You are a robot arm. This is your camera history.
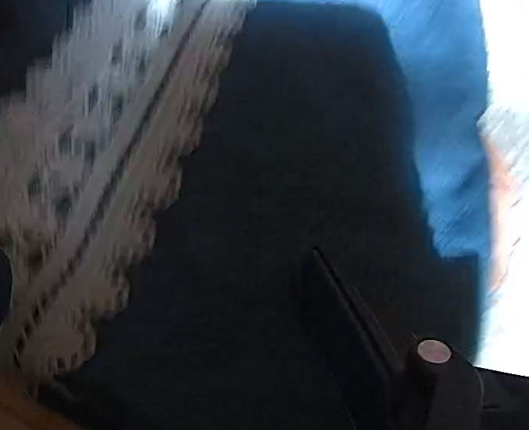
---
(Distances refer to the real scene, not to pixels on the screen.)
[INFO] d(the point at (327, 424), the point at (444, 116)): 12 cm
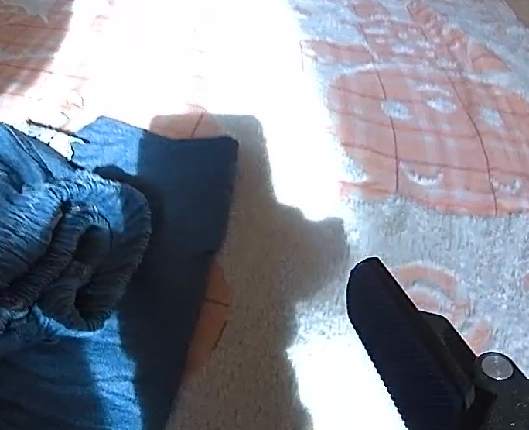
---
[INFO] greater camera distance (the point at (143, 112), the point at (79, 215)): The point at (143, 112)
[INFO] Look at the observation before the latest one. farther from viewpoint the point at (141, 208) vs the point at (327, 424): The point at (141, 208)
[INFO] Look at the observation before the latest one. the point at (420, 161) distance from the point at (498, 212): 4 cm
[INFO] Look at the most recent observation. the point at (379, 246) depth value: 28 cm
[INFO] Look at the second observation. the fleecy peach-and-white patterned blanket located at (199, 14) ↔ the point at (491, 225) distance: 37 cm
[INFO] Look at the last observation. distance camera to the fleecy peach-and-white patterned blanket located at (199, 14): 48 cm
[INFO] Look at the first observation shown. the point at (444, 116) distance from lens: 18 cm
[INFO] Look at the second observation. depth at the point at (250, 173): 31 cm
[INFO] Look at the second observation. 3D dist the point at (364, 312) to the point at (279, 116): 27 cm
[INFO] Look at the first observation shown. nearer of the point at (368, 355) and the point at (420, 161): The point at (368, 355)
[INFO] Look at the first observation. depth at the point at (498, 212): 17 cm
